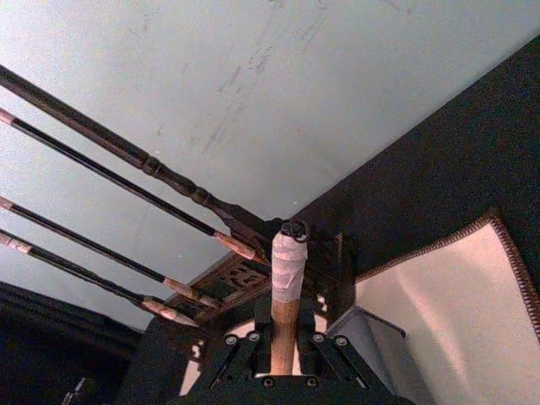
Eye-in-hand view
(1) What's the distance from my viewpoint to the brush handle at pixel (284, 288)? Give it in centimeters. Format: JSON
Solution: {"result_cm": 13.9}
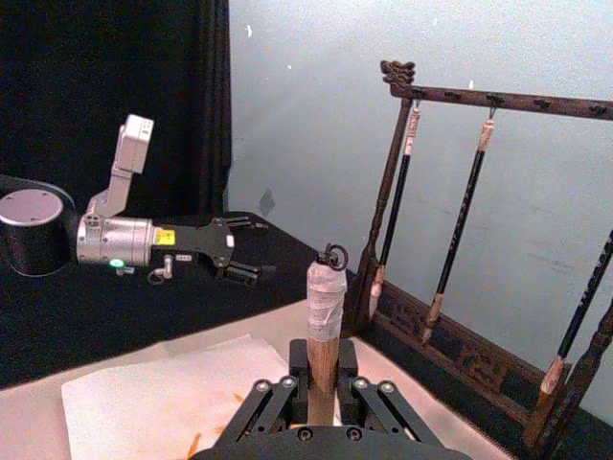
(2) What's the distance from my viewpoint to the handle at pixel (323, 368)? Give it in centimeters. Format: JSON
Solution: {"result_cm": 14.4}
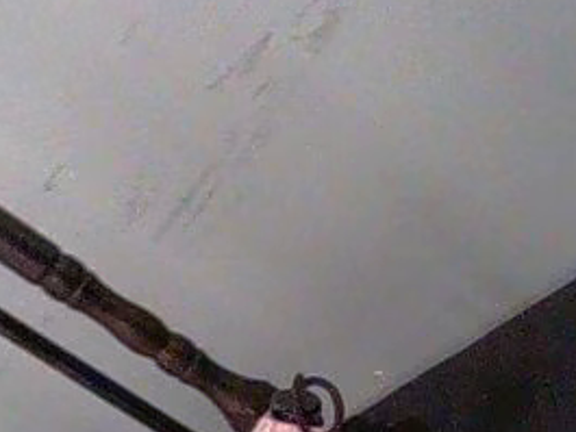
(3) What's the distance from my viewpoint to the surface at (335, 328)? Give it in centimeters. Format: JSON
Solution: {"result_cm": 46.9}
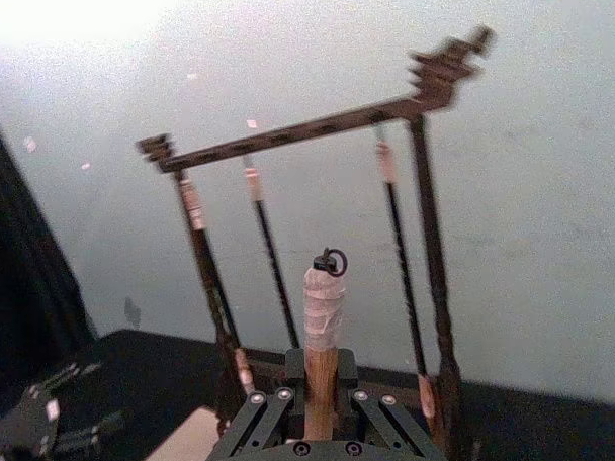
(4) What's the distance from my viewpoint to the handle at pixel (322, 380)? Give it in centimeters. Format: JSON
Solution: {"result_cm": 14.4}
